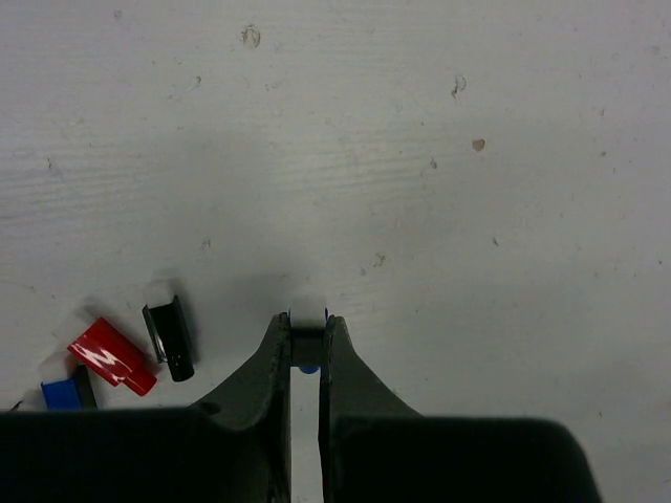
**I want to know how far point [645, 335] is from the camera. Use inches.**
Approx. 9.2in.

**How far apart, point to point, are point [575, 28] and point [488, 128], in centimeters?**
Approx. 6.3cm.

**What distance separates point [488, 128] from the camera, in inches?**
Approx. 7.3in.

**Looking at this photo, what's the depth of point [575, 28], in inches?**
Approx. 7.4in.

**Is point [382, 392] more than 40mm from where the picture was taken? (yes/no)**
Yes.

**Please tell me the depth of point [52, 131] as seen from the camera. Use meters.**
Approx. 0.145m.

